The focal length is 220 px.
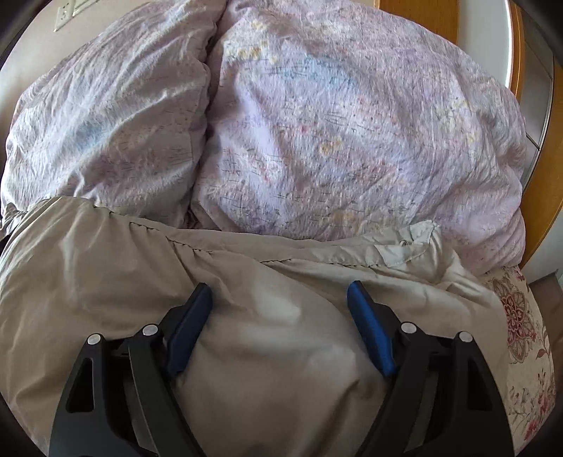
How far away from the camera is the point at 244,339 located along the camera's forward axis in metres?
0.091

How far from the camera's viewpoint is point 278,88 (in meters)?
0.164

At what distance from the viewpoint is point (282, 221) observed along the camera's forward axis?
7.84 inches

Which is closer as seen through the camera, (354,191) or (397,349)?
(397,349)

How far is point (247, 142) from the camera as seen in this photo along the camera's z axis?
187 millimetres

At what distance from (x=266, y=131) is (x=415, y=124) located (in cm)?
13.5

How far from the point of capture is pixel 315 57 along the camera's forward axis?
0.463 feet

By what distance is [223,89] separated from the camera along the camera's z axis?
0.180 m

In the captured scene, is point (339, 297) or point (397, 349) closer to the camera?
point (397, 349)

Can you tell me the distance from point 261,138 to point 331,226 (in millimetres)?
103

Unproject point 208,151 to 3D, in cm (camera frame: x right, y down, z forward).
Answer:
(-7.6, -8.1, 20.8)

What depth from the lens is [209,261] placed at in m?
0.126

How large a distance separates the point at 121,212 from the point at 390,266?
24.0 centimetres

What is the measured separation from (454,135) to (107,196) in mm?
351

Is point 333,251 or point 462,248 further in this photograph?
point 462,248

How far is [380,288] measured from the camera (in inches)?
4.76

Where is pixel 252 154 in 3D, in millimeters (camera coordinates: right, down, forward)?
(-26, -67, 187)

